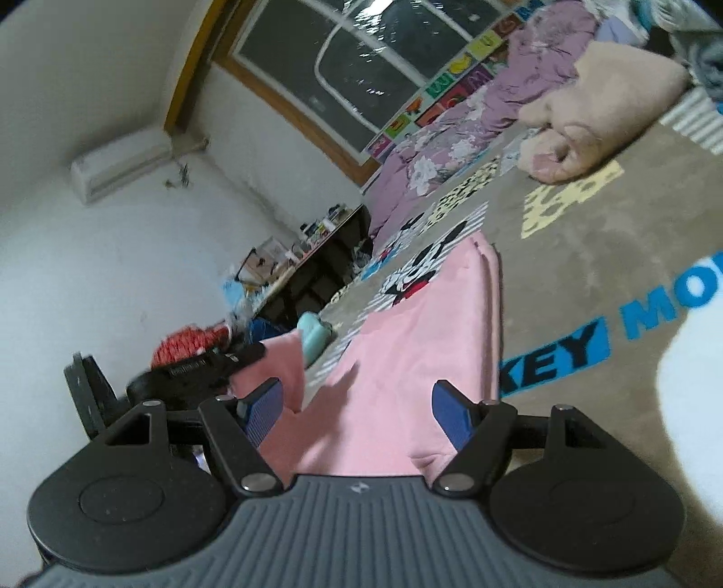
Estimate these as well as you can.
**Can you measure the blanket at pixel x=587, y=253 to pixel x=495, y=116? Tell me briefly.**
Looks like 124.4 centimeters.

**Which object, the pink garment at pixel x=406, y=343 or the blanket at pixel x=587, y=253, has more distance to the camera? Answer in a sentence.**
The pink garment is further.

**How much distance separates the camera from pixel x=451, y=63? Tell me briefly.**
Looks like 133.1 centimeters.

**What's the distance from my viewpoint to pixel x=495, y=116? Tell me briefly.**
Depth: 113.5 centimeters.

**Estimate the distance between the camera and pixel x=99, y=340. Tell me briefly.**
About 143.9 centimeters.

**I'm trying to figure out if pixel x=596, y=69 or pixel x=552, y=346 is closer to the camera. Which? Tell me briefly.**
Should be pixel x=552, y=346.

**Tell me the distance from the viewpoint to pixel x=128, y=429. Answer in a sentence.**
It's 6.6 centimeters away.

